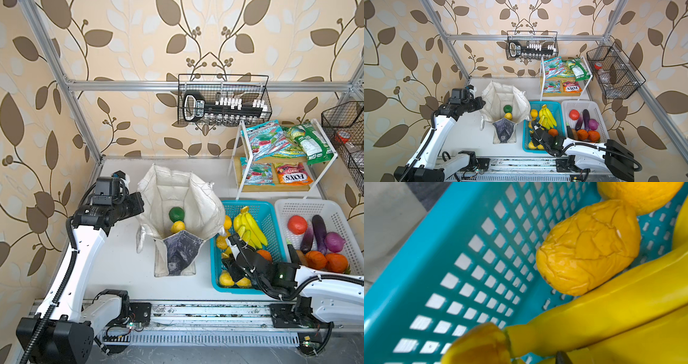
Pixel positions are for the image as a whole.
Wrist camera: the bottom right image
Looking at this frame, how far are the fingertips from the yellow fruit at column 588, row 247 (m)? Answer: 0.075 metres
